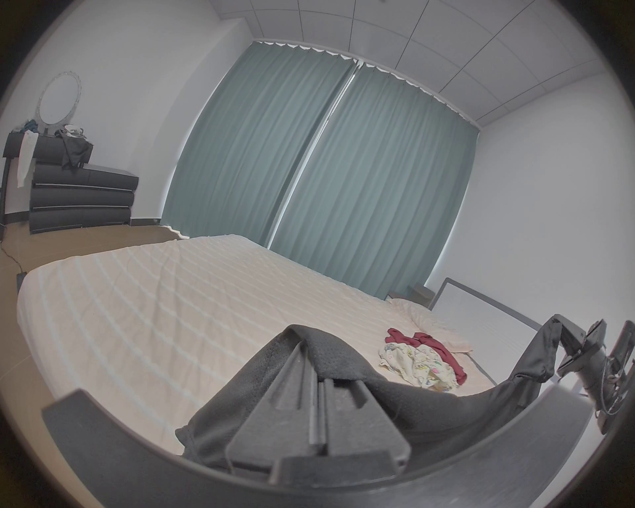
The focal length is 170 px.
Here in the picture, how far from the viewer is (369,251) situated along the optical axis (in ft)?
5.718

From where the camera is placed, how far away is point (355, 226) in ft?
5.593

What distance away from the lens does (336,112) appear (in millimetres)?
1502

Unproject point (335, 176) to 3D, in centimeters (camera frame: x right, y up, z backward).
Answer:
(18.9, 78.3, -162.6)

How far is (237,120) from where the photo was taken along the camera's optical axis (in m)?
1.536

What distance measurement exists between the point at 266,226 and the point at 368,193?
1105 mm

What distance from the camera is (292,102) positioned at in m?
1.489

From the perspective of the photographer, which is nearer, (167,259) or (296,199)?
(167,259)

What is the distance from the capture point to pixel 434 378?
18.70 inches

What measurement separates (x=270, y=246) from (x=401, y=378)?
1585 mm

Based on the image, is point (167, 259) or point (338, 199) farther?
point (338, 199)

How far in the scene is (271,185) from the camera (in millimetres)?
1665

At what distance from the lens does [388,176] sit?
5.256 ft

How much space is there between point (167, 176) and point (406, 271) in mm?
3069

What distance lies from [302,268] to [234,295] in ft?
2.577

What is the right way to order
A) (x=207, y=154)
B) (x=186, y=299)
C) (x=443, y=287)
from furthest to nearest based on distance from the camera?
(x=207, y=154), (x=443, y=287), (x=186, y=299)

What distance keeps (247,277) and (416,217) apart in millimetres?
1730

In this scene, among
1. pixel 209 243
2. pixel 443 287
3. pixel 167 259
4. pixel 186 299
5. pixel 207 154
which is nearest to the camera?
pixel 186 299

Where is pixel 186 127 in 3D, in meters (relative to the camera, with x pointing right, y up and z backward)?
(-1.572, 1.529, -1.445)

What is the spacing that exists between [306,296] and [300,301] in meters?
0.085

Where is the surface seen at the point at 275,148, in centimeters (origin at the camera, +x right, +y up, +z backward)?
(-43.7, 111.0, -159.3)

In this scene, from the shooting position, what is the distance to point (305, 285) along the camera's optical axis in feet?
3.449

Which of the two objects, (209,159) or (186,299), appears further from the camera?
(209,159)
